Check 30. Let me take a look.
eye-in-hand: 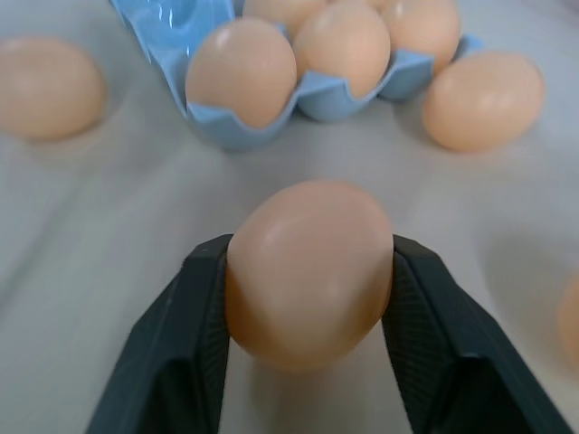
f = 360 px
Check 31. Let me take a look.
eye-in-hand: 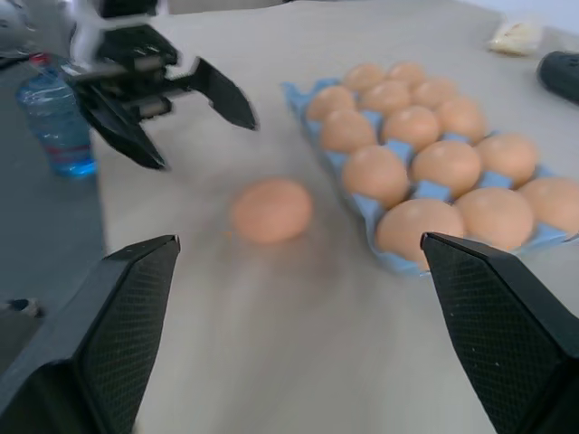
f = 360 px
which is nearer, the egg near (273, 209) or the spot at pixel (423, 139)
The egg near (273, 209)
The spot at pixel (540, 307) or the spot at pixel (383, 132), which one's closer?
The spot at pixel (540, 307)
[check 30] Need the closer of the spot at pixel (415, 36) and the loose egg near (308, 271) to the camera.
The loose egg near (308, 271)
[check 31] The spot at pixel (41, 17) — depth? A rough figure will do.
0.25 m
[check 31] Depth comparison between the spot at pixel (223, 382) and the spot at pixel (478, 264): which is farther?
The spot at pixel (223, 382)
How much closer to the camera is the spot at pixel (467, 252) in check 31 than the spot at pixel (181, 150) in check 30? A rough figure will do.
0.07 m
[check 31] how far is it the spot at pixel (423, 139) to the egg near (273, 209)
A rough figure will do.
0.13 m
